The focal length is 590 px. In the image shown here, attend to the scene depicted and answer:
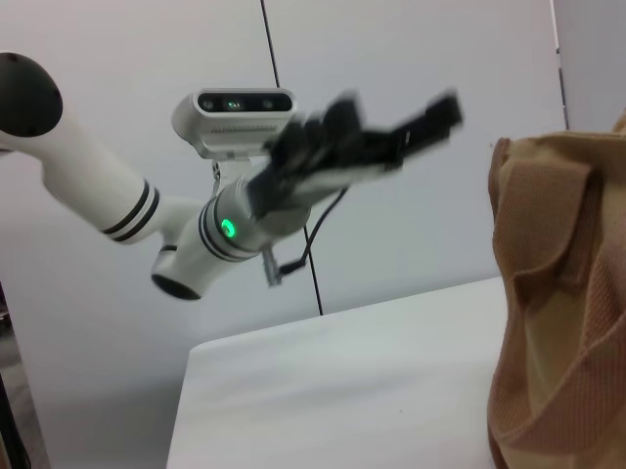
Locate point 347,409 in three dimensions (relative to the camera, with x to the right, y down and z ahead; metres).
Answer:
(0.027, 0.170, 0.578)

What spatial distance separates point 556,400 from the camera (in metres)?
0.24

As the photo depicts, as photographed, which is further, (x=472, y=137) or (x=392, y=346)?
(x=472, y=137)

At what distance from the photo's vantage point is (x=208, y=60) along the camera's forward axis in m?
0.81

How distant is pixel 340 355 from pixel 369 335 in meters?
0.06

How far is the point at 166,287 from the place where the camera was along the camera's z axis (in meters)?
0.59

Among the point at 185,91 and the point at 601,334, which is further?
the point at 185,91

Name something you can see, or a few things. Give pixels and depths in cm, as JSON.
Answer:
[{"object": "bag", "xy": [558, 294], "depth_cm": 31.2}]

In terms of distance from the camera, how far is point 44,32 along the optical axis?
782 millimetres

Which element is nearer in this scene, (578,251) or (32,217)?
(578,251)

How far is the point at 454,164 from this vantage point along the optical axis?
86.1 cm

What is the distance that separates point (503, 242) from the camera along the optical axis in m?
0.32

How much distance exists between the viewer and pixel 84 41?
31.03 inches

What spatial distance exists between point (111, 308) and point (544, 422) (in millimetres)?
692

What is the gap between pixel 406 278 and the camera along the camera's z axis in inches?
34.53

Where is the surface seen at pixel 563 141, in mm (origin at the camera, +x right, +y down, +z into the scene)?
(124, -48, 304)

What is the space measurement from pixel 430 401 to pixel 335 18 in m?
0.53

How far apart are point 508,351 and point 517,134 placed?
623 millimetres
